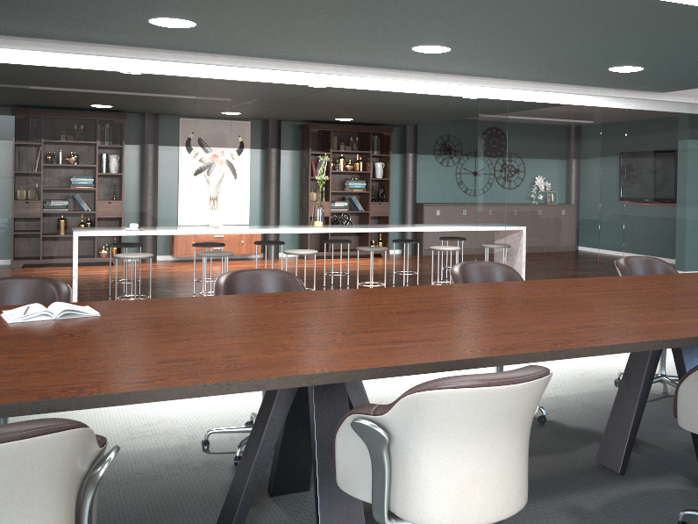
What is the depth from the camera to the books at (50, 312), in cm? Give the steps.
Opposite edges: (1, 315), (91, 307)
Actual size parallel to the image plane ~ 31.3 cm
Apparent size = sqrt((91 - 1)**2 + (315 - 307)**2) = 90 px
Focal length ~ 780 px
Depth = focal length * actual size / apparent size = 780 * 31.3 / 90 = 271.3 cm
